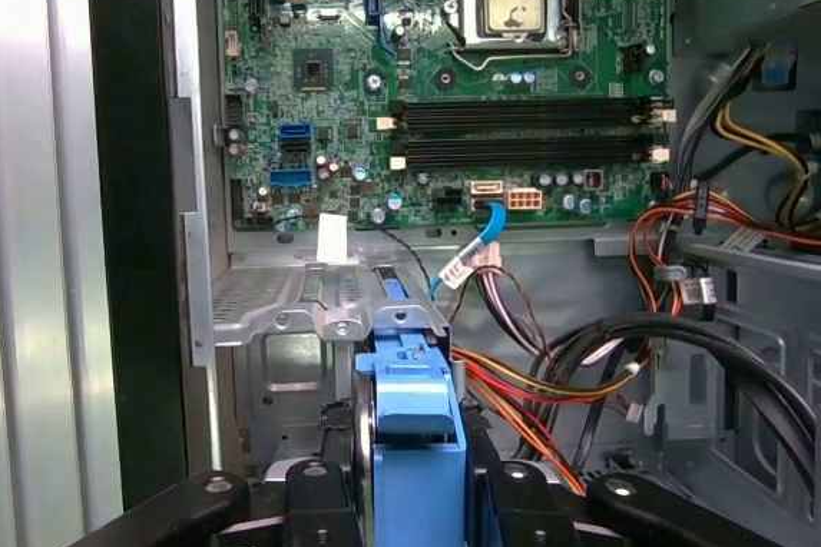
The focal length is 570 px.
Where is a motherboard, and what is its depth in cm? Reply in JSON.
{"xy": [446, 30], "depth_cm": 30.7}
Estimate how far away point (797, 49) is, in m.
0.325
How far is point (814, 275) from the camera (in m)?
0.216
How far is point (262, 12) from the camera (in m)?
0.295
